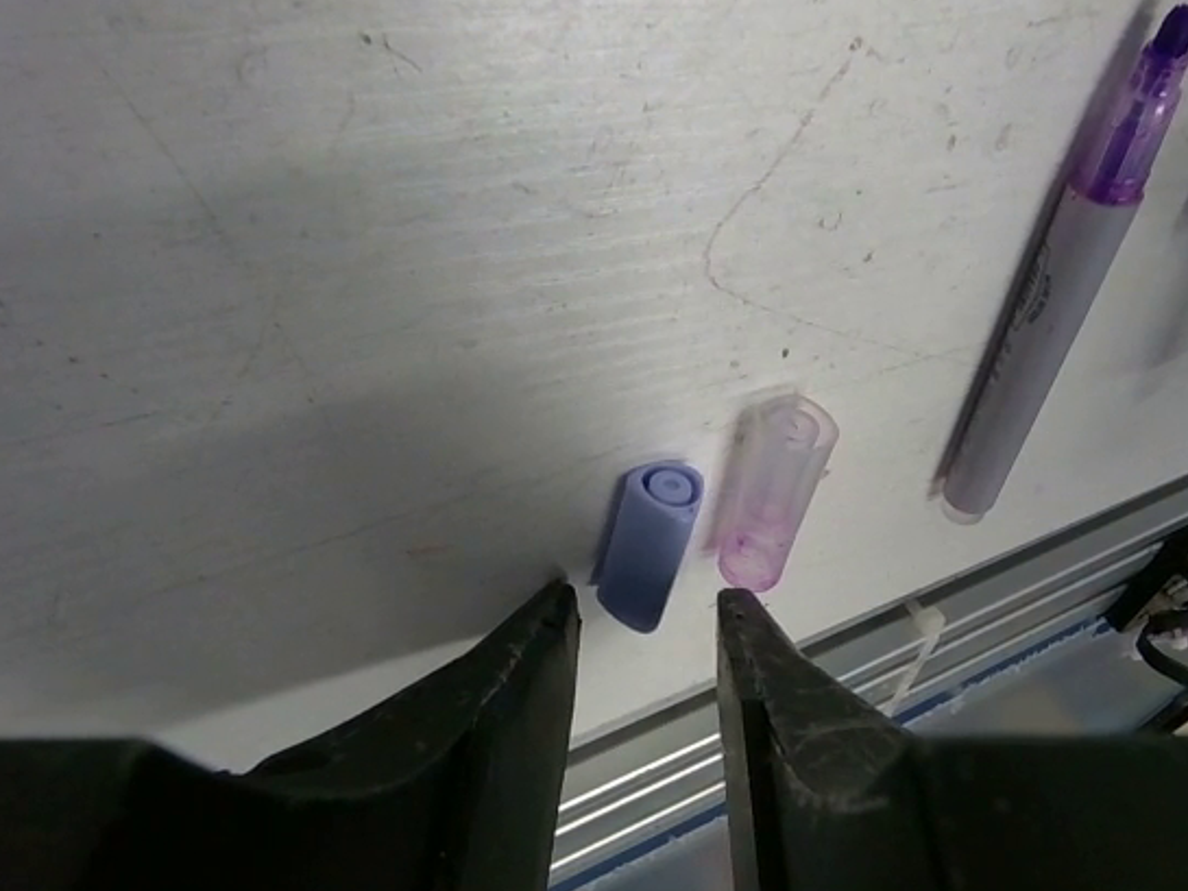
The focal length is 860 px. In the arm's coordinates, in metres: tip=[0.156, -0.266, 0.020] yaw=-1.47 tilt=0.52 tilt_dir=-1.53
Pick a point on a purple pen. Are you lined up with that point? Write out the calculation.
Purple pen: pixel (1099, 201)
Going straight down, the gripper lands at: (643, 605)
Gap right in the image ≈ 0.077 m
Gap up in the image ≈ 0.056 m
Image right, in the arm's axes = (cos(yaw), sin(yaw)) = (cos(-1.47), sin(-1.47)) = (0.101, -0.995)
Image up, in the arm's axes = (-sin(yaw), cos(yaw)) = (0.995, 0.101)
Move = gap right * image right + gap up * image up = 0.077 * (0.101, -0.995) + 0.056 * (0.995, 0.101) = (0.063, -0.071) m
Goal = tip + move = (0.156, -0.266) + (0.063, -0.071) = (0.219, -0.337) m
Length of the move = sqrt(0.063^2 + (-0.071)^2) = 0.095 m
Lined up (within 0.02 m)? 0.095 >= 0.02, so no
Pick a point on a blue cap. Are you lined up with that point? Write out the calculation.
Blue cap: pixel (659, 499)
Going straight down, the gripper lands at: (643, 605)
Gap right in the image ≈ 0.005 m
Gap up in the image ≈ 0.025 m
Image right, in the arm's axes = (cos(yaw), sin(yaw)) = (cos(-1.47), sin(-1.47)) = (0.101, -0.995)
Image up, in the arm's axes = (-sin(yaw), cos(yaw)) = (0.995, 0.101)
Move = gap right * image right + gap up * image up = 0.005 * (0.101, -0.995) + 0.025 * (0.995, 0.101) = (0.025, -0.002) m
Goal = tip + move = (0.156, -0.266) + (0.025, -0.002) = (0.181, -0.268) m
Length of the move = sqrt(0.025^2 + (-0.002)^2) = 0.025 m
Lined up (within 0.02 m)? 0.025 >= 0.02, so no
